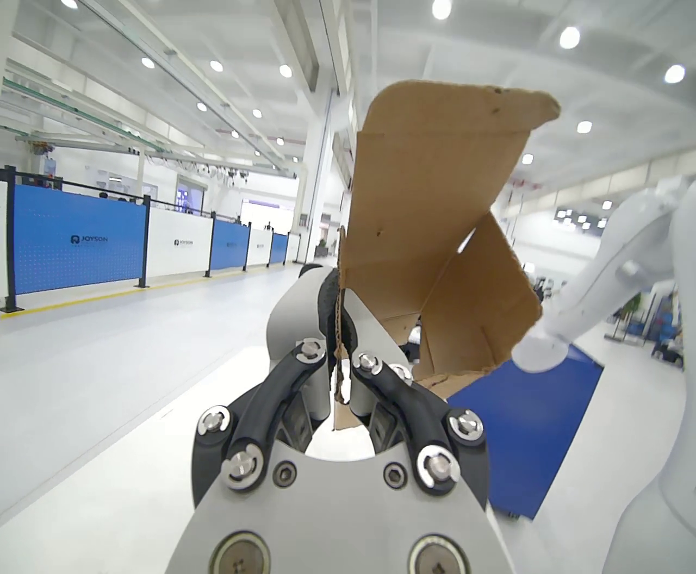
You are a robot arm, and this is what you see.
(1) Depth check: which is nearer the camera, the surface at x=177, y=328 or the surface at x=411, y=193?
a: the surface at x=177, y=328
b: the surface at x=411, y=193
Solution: b: the surface at x=411, y=193
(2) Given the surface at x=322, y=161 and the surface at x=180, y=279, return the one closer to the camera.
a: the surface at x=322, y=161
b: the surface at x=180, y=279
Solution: b: the surface at x=180, y=279
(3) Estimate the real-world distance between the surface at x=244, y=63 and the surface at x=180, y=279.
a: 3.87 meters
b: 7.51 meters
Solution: a: 3.87 meters
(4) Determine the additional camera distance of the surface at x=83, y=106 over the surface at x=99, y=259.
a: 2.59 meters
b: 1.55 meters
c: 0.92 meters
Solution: b: 1.55 meters
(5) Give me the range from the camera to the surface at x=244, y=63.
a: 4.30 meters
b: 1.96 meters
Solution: a: 4.30 meters
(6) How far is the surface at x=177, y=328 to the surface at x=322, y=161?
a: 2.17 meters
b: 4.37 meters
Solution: b: 4.37 meters
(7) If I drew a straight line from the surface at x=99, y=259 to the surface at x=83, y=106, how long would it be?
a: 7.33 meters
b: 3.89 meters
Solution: b: 3.89 meters
